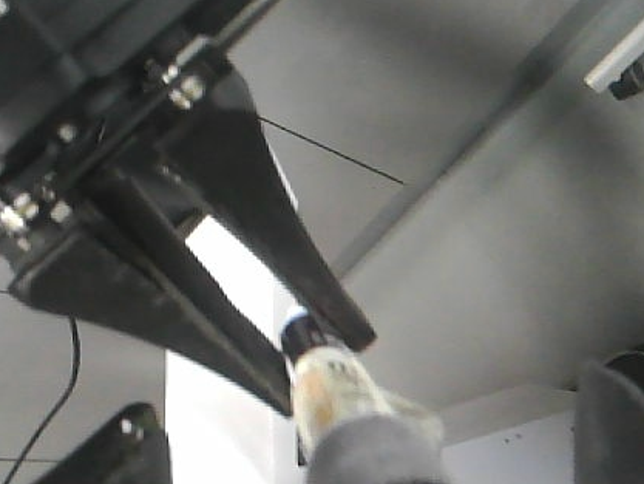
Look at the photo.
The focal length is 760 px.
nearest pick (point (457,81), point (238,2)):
point (238,2)
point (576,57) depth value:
112.6 centimeters
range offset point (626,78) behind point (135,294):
89.7 centimeters
